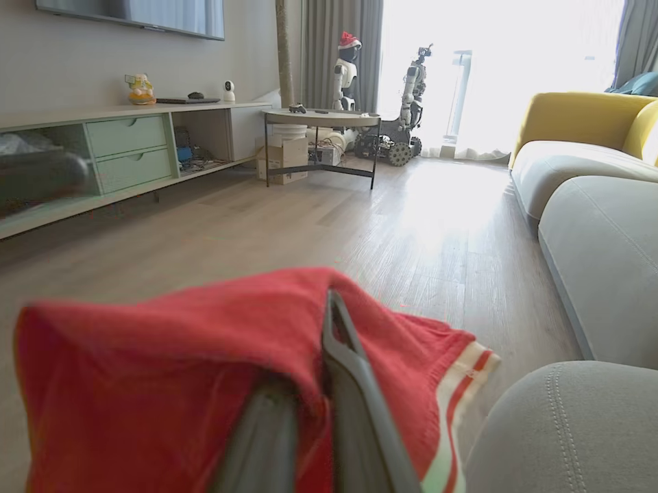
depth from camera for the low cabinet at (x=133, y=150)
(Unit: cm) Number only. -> 154.4
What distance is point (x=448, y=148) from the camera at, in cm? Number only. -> 366.8
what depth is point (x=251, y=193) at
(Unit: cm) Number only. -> 219.6
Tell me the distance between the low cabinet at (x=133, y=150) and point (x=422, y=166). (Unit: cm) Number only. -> 248.4
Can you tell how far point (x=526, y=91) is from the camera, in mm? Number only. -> 3309
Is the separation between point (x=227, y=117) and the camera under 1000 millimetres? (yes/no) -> No
